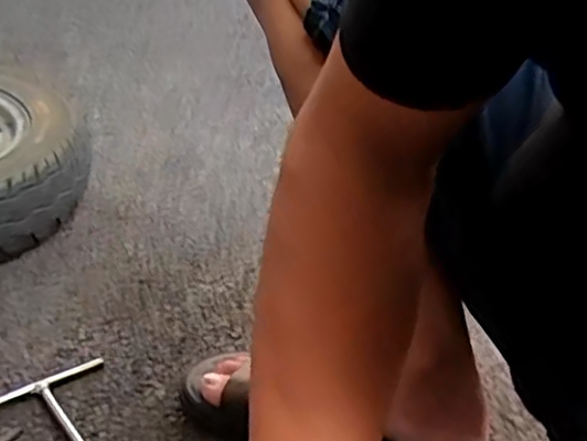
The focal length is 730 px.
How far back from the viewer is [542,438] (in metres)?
0.680

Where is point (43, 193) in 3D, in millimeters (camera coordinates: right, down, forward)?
(-272, -29, 790)

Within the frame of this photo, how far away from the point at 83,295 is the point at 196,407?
8.26 inches

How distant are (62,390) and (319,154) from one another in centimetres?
41.2

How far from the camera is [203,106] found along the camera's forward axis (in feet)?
3.891

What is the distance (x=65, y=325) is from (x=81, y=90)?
1.844 feet

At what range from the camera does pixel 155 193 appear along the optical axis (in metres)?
0.945

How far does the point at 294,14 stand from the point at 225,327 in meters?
0.347

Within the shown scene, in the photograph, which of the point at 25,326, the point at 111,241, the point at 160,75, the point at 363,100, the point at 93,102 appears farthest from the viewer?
the point at 160,75

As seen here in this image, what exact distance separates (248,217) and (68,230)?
22.4 centimetres

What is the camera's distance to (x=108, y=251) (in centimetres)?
83.3

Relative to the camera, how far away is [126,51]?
1.373 m

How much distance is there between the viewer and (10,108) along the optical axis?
3.062ft

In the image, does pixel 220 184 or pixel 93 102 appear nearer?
pixel 220 184

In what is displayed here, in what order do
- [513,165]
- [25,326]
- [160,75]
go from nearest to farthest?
[513,165] < [25,326] < [160,75]

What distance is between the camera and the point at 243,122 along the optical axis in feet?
3.810

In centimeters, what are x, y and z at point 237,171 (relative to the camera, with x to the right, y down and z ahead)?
(-7.9, -6.8, 103.4)

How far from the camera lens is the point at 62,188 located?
0.821 m

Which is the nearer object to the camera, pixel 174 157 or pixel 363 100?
pixel 363 100

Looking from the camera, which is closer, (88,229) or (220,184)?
(88,229)

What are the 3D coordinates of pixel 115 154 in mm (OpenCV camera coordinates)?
(-251, -93, 1029)

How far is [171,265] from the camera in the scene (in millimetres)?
828

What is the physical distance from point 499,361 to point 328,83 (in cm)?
49.3
